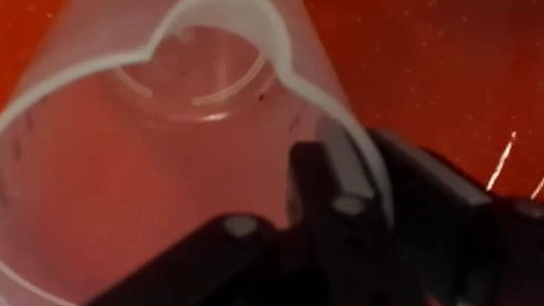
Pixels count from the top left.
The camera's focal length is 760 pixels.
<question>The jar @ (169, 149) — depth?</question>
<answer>9.1 in</answer>
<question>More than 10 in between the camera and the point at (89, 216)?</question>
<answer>no</answer>
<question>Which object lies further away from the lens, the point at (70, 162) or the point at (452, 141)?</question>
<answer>the point at (452, 141)</answer>
